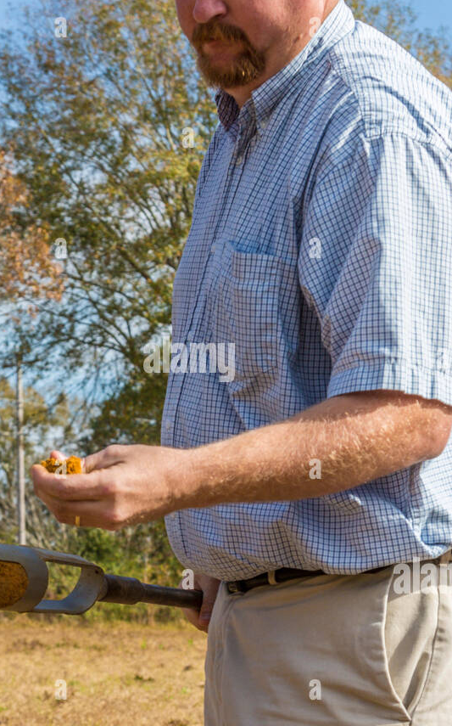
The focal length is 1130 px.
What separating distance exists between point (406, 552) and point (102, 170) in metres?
15.2

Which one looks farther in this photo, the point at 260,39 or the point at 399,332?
the point at 260,39

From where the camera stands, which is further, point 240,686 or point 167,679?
point 167,679

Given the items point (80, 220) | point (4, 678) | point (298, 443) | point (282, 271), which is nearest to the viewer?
point (298, 443)

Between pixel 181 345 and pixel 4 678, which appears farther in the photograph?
pixel 4 678

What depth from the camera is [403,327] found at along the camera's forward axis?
153 cm

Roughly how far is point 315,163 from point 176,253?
14.1m

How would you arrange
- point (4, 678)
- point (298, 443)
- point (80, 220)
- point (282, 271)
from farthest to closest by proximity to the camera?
point (80, 220) > point (4, 678) > point (282, 271) > point (298, 443)

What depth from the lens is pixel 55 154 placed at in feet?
53.9

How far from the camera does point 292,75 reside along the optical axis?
1.87 meters

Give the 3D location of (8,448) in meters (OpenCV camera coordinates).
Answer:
(-3.00, 1.18, 15.42)

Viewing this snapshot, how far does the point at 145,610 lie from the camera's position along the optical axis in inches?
566

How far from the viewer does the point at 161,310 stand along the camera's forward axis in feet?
51.9

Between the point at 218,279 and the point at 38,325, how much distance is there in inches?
570

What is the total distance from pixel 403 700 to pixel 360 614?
0.15m

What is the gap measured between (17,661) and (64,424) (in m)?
5.40

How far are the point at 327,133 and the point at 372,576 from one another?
26.6 inches

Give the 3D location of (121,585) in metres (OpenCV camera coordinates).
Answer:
(-0.20, 0.42, 2.12)

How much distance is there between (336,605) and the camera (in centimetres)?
172

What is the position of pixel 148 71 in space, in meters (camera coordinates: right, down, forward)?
(-1.10, -4.15, 16.24)

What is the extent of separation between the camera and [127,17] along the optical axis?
1629 centimetres

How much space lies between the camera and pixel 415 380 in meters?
1.52

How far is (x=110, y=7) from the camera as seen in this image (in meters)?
16.4
